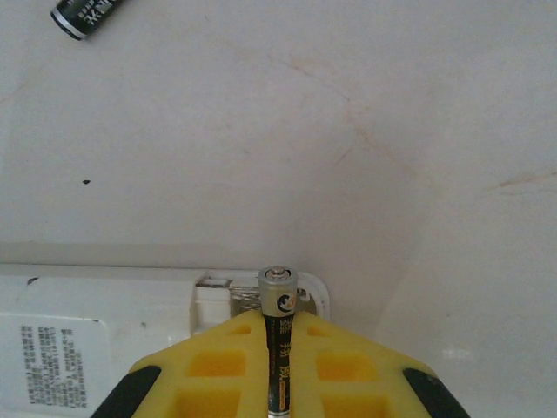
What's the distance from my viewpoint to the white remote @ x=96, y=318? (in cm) 9.4 centimetres or so.
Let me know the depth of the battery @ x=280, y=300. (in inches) It's roughly 3.2 inches from the lens.
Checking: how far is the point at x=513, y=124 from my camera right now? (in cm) Close to 8.2 centimetres.
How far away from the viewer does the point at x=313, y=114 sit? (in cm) I'd estimate 9.2 centimetres.
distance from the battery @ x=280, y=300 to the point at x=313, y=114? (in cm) I'd say 4.9 centimetres.
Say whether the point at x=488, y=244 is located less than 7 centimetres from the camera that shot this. nope
